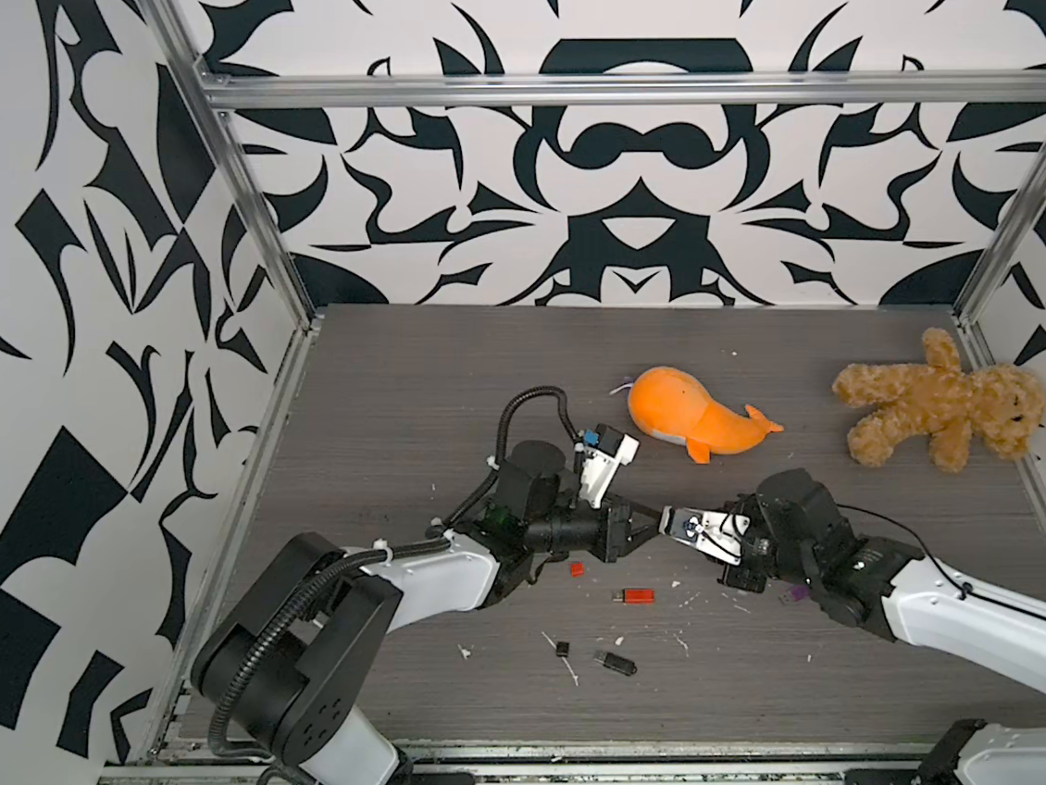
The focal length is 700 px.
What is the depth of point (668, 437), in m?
1.008
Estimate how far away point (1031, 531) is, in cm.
98.1
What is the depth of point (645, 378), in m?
1.039
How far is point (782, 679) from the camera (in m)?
0.848
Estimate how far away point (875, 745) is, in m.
0.811
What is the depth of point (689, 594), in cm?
91.2
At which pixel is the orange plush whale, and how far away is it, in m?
(670, 402), 1.021 m
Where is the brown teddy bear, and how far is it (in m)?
(954, 405), 1.017 m
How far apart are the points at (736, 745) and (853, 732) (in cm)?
13.7
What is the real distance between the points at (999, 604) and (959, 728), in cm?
24.4
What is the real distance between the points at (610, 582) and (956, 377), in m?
0.590
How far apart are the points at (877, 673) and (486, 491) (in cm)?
52.8
